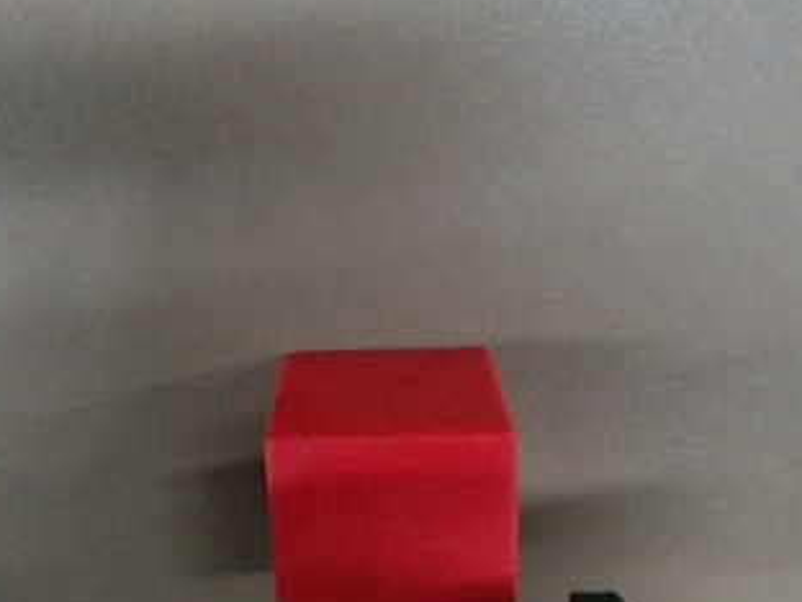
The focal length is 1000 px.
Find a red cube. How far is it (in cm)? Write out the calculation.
Location: (392, 441)
Endpoints: (271, 502), (515, 497)
Apparent span = √((515 - 271)² + (502 - 497)²) = 244 px
True span ≈ 3.5 cm
Distance = focal length · true span / apparent span = 1000 · 3.5 / 244 = 14.3 cm
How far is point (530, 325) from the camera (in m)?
0.168
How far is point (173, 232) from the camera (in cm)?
16.5
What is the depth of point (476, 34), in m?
0.155
